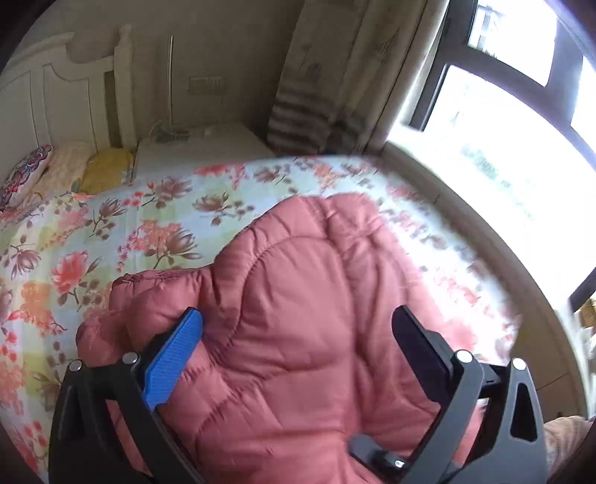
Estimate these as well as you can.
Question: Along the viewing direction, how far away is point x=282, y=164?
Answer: That's 18.8 inches.

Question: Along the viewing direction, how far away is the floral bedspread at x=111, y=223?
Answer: That's 11.0 inches.

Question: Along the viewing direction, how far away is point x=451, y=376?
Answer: That's 2.3 inches.

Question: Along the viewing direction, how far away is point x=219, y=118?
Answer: That's 37.5 inches.

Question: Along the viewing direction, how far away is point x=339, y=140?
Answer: That's 29.7 inches.

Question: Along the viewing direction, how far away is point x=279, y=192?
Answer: That's 16.0 inches.

